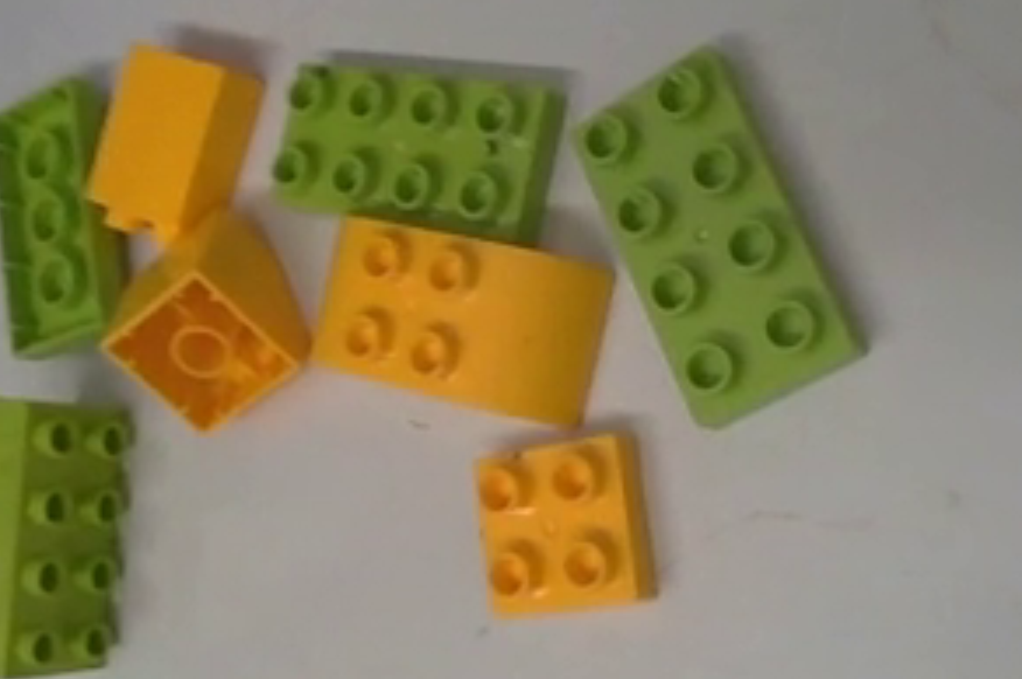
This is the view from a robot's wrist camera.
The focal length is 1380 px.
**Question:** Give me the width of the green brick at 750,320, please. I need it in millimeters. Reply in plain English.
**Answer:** 31 millimetres or so.

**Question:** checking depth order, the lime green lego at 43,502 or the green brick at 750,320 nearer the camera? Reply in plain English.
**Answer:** The green brick.

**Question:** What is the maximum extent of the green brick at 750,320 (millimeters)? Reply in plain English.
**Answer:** It measures roughly 64 millimetres.

